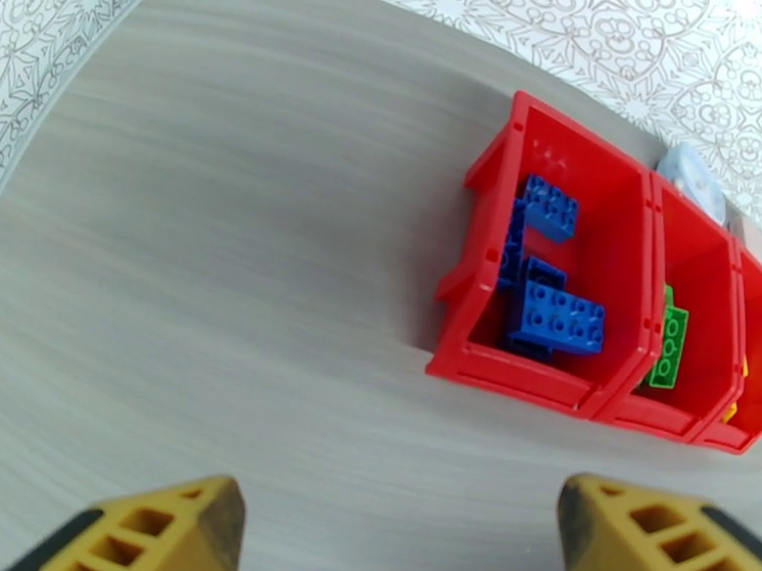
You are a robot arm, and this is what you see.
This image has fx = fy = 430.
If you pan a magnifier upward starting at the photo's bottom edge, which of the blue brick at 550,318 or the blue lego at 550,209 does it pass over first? The blue brick
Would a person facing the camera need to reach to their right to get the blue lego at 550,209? No
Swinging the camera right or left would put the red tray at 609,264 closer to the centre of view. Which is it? Right
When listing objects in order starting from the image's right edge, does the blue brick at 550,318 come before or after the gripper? Before
